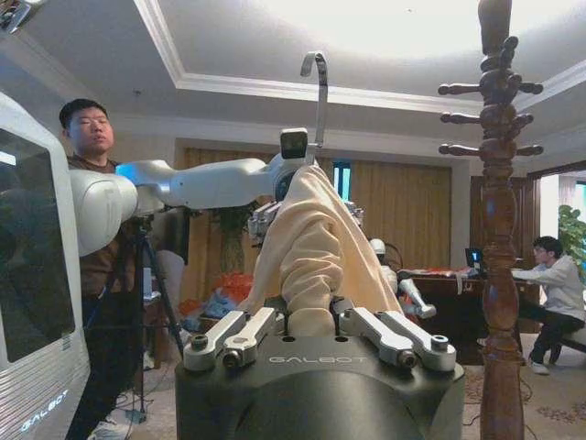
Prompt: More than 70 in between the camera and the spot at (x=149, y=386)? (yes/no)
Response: Yes

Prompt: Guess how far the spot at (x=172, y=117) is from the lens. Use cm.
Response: I'd say 441.1 cm.

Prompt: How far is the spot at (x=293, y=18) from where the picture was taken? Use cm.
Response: It's roughly 252.2 cm from the lens.

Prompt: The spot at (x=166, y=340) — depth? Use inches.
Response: It's about 119.1 in away.

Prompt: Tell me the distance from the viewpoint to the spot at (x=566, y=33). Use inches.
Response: Around 99.4 in.

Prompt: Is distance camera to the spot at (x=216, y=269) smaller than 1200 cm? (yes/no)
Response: Yes

